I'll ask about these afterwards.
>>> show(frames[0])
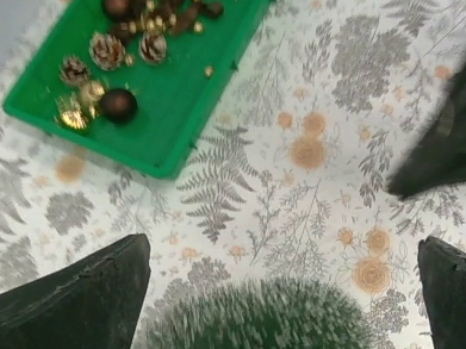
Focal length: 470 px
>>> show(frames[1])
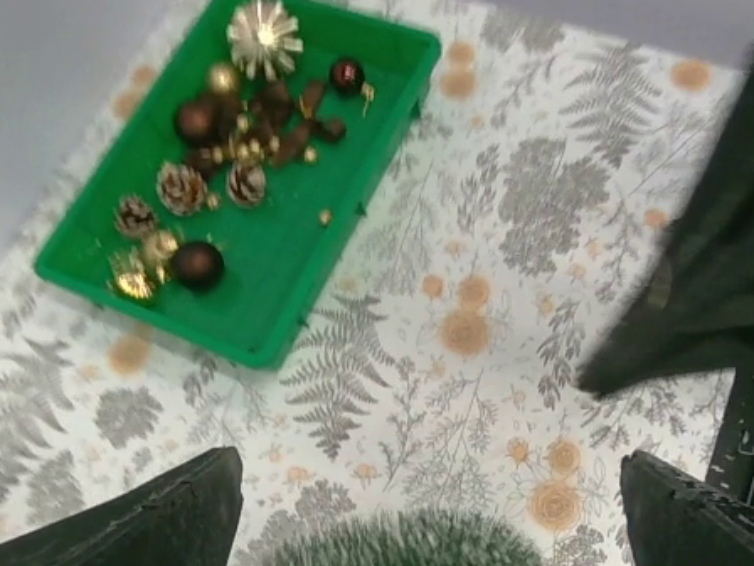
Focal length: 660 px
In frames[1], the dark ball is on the left.
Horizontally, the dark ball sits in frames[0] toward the left.
